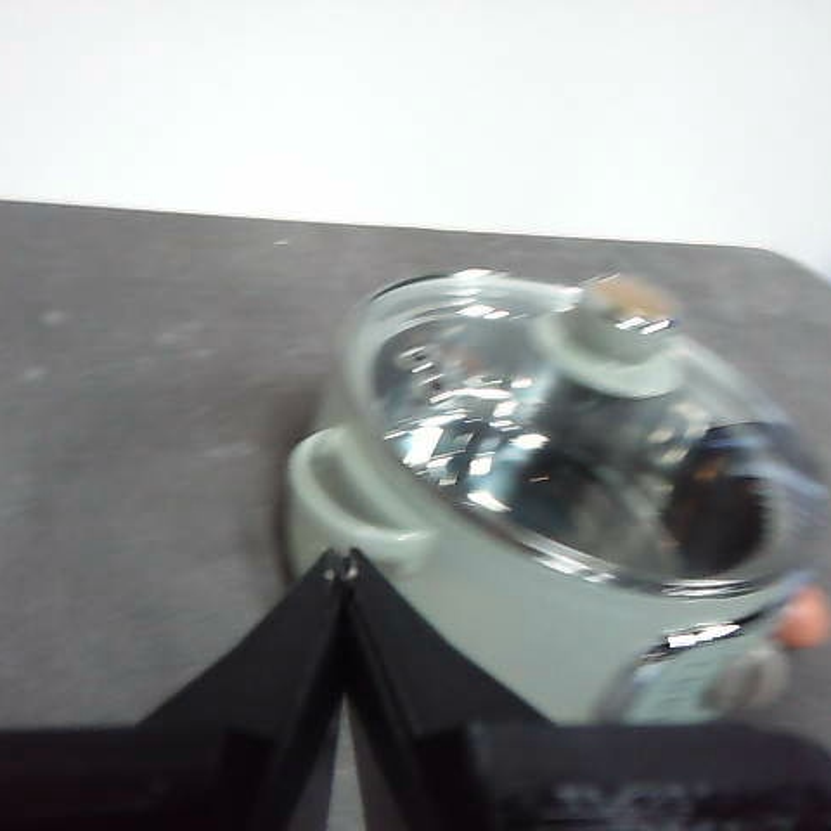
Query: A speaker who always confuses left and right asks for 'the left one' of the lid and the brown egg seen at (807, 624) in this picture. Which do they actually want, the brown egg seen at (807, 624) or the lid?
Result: The brown egg
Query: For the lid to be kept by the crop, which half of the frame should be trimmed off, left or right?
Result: Left
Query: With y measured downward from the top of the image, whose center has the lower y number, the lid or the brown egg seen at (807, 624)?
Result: The lid
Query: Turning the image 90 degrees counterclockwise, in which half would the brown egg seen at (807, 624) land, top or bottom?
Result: Top
